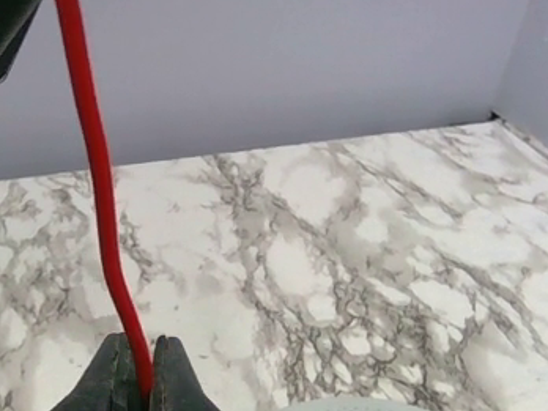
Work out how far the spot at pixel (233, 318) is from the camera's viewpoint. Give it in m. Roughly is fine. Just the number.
0.53
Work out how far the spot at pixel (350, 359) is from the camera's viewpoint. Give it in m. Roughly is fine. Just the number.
0.51
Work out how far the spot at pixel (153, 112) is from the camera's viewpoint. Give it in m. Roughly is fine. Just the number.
0.73
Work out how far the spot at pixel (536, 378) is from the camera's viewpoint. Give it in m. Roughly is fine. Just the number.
0.52
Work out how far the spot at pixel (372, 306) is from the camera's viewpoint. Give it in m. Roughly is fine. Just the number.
0.56
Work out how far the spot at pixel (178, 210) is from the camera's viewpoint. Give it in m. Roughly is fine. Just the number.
0.64
